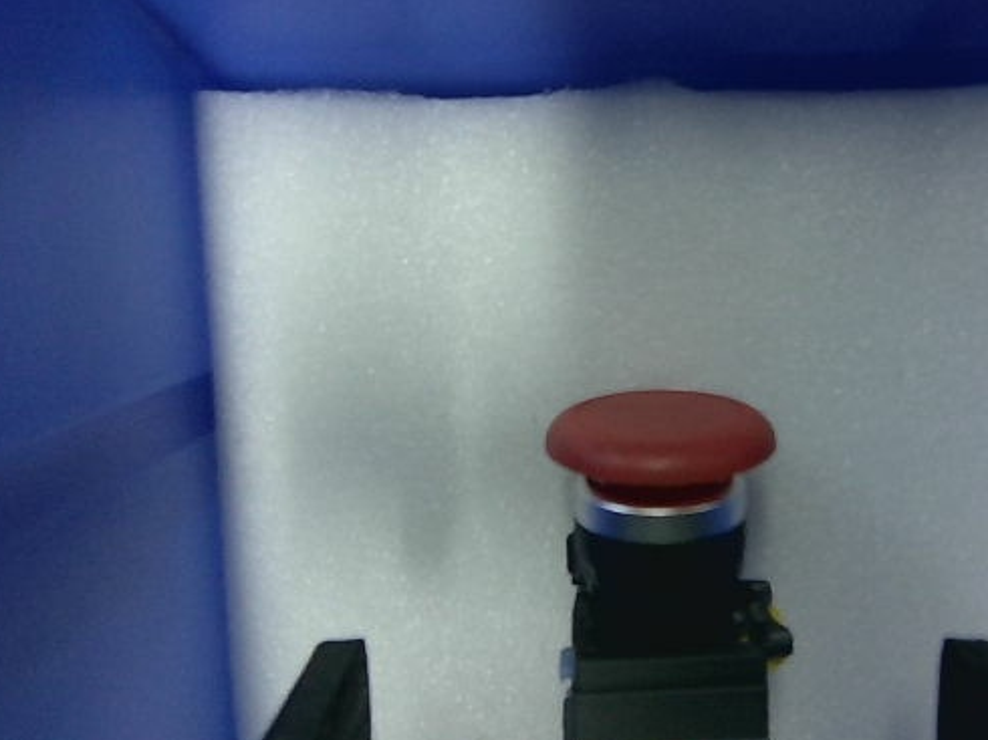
(1) How far the fingers are from the red-capped button near 664,581?
Solution: ~1.7 cm
